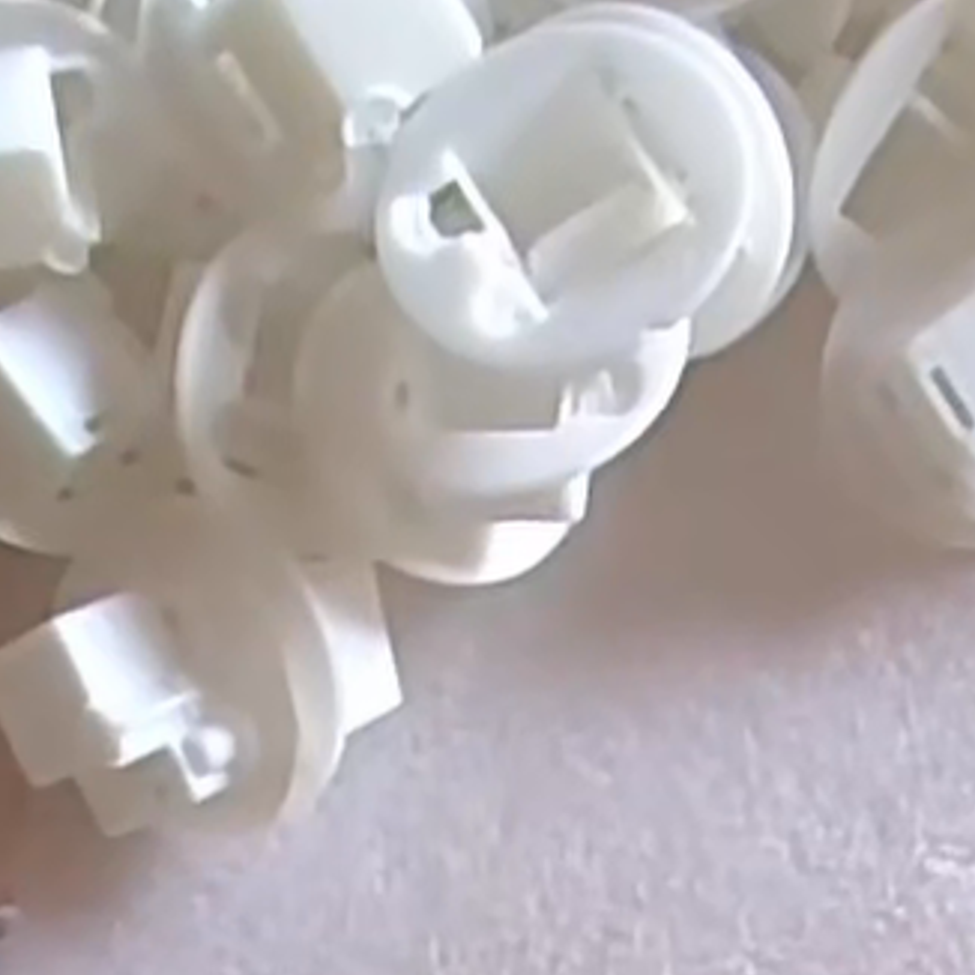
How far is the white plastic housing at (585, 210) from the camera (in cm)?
18.6
